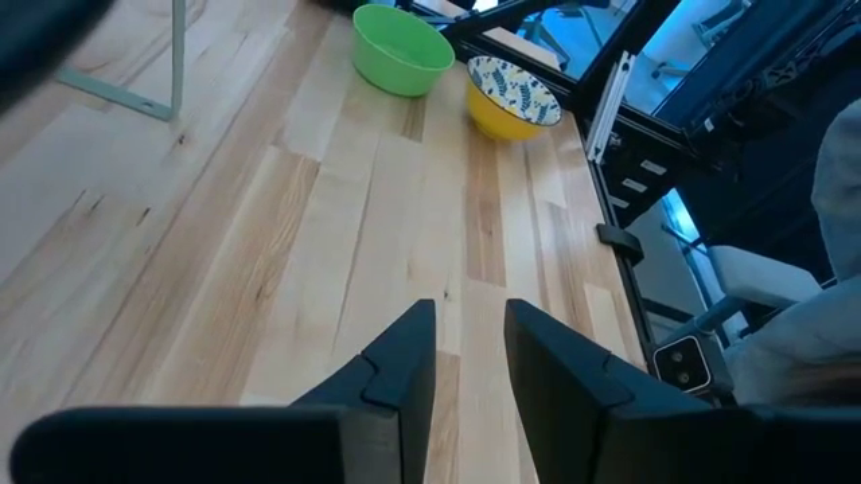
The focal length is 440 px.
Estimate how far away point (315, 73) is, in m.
0.451
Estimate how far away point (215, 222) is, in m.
0.299
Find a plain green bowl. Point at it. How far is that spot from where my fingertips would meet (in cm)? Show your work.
Where the fingertips would meet: at (474, 322), depth ≈ 11.0 cm
Plain green bowl: at (396, 59), depth ≈ 44.4 cm
Forward = object depth - fingertip depth = 44.4 - 11.0 = 33.4 cm
Right of the fingertips ≈ -4.8 cm
Down from the fingertips ≈ -21.0 cm
Distance = √(forward² + right² + down²) = √(33.4² + (-4.8)² + (-21.0)²) = 39.7 cm
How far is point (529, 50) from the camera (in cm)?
74.4
